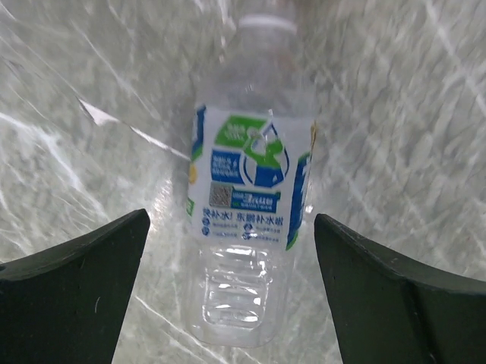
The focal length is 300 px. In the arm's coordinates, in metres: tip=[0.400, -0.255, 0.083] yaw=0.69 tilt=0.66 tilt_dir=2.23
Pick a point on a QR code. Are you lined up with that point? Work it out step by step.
QR code: pixel (220, 196)
Where the gripper would land if it went straight down: (230, 215)
Gap right in the image ≈ -0.005 m
Gap up in the image ≈ 0.011 m
Image right, in the arm's axes = (cos(yaw), sin(yaw)) = (cos(0.69), sin(0.69)) = (0.771, 0.637)
Image up, in the arm's axes = (-sin(yaw), cos(yaw)) = (-0.637, 0.771)
Move = gap right × image right + gap up × image up = -0.005 × (0.771, 0.637) + 0.011 × (-0.637, 0.771) = (-0.011, 0.005) m
Goal = tip + move = (0.400, -0.255) + (-0.011, 0.005) = (0.389, -0.250) m
Length of the move = √((-0.011)² + 0.005²) = 0.012 m
Lined up (within 0.02 m)? 0.012 < 0.02, so yes
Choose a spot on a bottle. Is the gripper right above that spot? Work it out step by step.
Bottle: pixel (254, 130)
Where the gripper would land if it went straight down: (230, 215)
Gap right in the image ≈ 0.011 m
Gap up in the image ≈ 0.044 m
Image right, in the arm's axes = (cos(yaw), sin(yaw)) = (cos(0.69), sin(0.69)) = (0.771, 0.637)
Image up, in the arm's axes = (-sin(yaw), cos(yaw)) = (-0.637, 0.771)
Move = gap right × image right + gap up × image up = 0.011 × (0.771, 0.637) + 0.044 × (-0.637, 0.771) = (-0.020, 0.041) m
Goal = tip + move = (0.400, -0.255) + (-0.020, 0.041) = (0.380, -0.214) m
Length of the move = √((-0.020)² + 0.041²) = 0.046 m
Lined up (within 0.02 m)? 0.046 ≥ 0.02, so no
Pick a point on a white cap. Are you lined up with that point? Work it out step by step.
White cap: pixel (260, 13)
Where the gripper would land if it went straight down: (230, 215)
Gap right in the image ≈ 0.018 m
Gap up in the image ≈ 0.115 m
Image right, in the arm's axes = (cos(yaw), sin(yaw)) = (cos(0.69), sin(0.69)) = (0.771, 0.637)
Image up, in the arm's axes = (-sin(yaw), cos(yaw)) = (-0.637, 0.771)
Move = gap right × image right + gap up × image up = 0.018 × (0.771, 0.637) + 0.115 × (-0.637, 0.771) = (-0.059, 0.100) m
Goal = tip + move = (0.400, -0.255) + (-0.059, 0.100) = (0.341, -0.155) m
Length of the move = √((-0.059)² + 0.100²) = 0.116 m
Lined up (within 0.02 m)? 0.116 ≥ 0.02, so no
